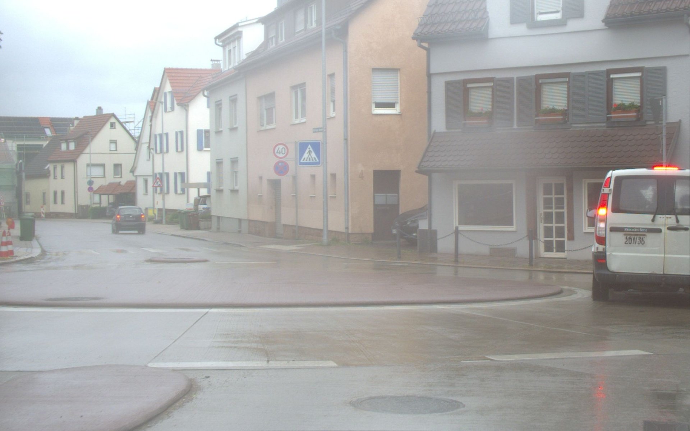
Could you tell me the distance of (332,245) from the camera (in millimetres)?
44115

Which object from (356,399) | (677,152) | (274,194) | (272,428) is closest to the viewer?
(272,428)

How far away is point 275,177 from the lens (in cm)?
4974

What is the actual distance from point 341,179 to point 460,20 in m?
10.6

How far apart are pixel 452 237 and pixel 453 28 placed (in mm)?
5300

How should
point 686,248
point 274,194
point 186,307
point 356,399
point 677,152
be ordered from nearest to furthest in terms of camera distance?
1. point 356,399
2. point 186,307
3. point 686,248
4. point 677,152
5. point 274,194

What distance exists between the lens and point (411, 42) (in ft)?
127

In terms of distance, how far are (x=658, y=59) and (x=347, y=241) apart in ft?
45.8

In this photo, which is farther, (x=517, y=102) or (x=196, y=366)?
(x=517, y=102)

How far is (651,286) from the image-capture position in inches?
627

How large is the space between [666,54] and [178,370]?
66.2ft

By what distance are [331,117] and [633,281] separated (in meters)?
26.3

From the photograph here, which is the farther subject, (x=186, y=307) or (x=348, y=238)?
(x=348, y=238)

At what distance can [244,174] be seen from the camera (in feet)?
183

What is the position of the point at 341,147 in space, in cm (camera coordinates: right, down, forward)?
(-5, -207, 4039)

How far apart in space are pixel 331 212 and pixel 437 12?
11.5 meters

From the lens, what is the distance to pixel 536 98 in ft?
98.4

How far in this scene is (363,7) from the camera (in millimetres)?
39142

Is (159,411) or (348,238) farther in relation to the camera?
(348,238)

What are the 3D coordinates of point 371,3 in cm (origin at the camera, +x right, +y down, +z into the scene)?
(88, -645, 3846)

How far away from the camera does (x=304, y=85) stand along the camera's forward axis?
45.2 m

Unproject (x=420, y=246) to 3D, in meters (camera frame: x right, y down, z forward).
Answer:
(2.18, 1.00, 34.70)

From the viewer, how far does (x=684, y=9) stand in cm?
2733
